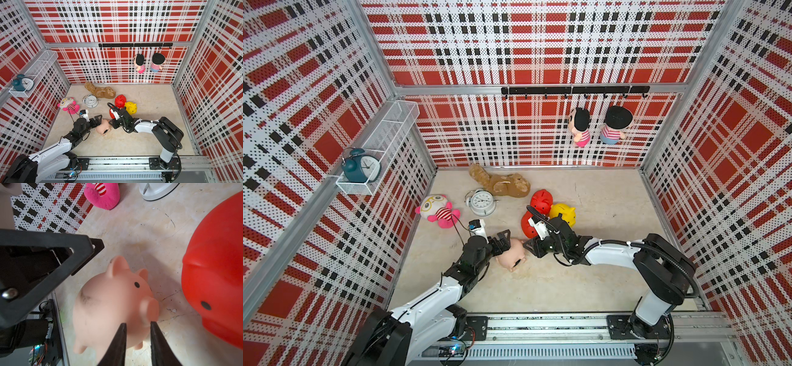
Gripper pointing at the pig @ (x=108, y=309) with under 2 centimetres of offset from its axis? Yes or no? no
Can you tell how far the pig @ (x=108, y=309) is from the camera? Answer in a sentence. From the look of it, the pig @ (x=108, y=309) is 9.7 centimetres from the camera.
